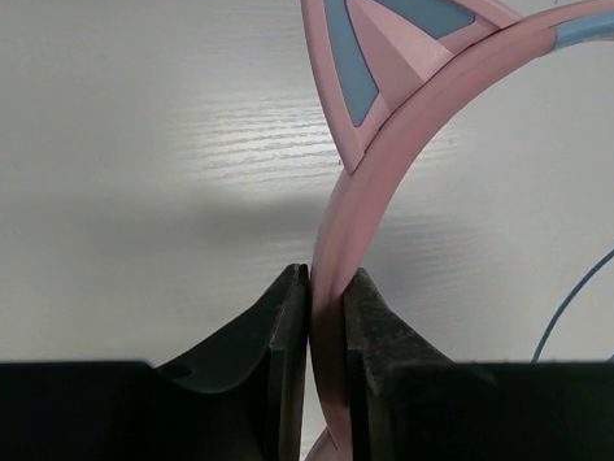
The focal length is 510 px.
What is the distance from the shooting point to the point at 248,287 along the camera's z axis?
26.6cm

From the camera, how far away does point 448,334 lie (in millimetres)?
294

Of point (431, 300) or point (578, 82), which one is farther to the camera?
point (578, 82)

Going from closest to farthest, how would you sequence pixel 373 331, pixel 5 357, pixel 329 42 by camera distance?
1. pixel 373 331
2. pixel 329 42
3. pixel 5 357

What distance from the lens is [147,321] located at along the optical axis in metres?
0.252

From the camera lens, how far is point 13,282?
23.9 centimetres

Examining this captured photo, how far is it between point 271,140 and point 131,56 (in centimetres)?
8.0

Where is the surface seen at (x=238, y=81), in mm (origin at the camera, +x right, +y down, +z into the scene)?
(-36, -79, 270)

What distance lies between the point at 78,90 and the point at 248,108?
0.081 metres

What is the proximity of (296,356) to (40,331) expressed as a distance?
0.175m

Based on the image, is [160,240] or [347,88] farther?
[160,240]

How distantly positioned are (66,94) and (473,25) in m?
0.203

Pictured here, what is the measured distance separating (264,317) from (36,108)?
0.650ft

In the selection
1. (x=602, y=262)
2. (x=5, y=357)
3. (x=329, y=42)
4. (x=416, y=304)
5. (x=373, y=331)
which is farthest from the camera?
(x=602, y=262)

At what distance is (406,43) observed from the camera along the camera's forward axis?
0.382ft

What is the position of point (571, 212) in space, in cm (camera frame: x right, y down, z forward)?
(17.5, -1.2, 32.2)

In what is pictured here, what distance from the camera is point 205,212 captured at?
0.262 m

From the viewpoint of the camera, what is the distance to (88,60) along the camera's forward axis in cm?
25.2

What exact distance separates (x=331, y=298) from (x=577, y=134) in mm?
278

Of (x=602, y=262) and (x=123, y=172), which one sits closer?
(x=123, y=172)

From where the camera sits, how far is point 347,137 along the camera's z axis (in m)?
0.121

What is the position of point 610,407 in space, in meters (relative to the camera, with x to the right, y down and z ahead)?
(0.019, 0.011, 0.031)

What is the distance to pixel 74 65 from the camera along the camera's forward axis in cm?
25.0
